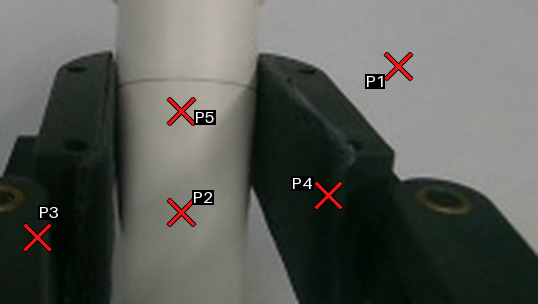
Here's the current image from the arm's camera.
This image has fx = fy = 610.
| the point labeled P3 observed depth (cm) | 6.2 |
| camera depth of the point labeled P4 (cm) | 8.2 |
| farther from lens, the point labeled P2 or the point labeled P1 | point labeled P1 |
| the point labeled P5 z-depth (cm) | 9.3 |
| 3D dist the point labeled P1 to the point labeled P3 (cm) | 12.2 |
